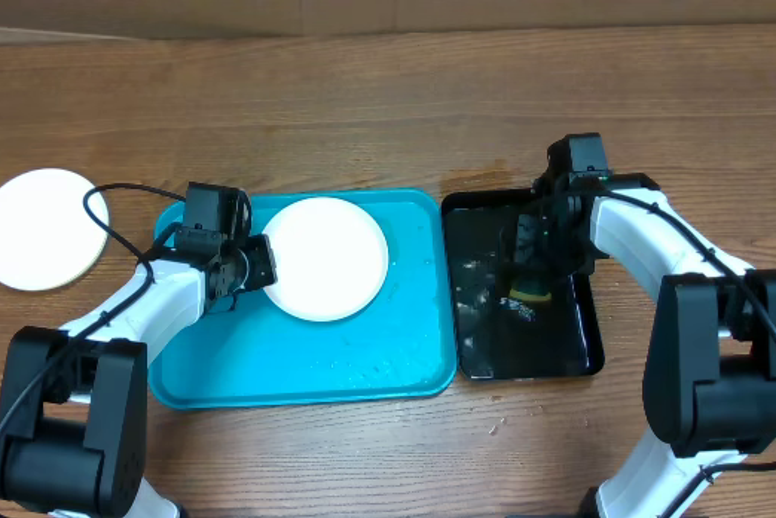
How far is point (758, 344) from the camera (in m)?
0.517
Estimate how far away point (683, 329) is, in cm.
47.8
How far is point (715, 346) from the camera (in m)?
0.478
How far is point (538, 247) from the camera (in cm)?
83.8
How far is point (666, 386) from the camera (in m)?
0.500
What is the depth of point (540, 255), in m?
0.842
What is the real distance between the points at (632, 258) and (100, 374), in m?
0.453
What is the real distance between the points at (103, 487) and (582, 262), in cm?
63.0
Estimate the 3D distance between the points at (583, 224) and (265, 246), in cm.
36.9
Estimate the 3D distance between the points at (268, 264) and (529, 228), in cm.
33.1
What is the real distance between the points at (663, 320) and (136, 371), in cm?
38.2
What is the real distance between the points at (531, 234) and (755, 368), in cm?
38.4
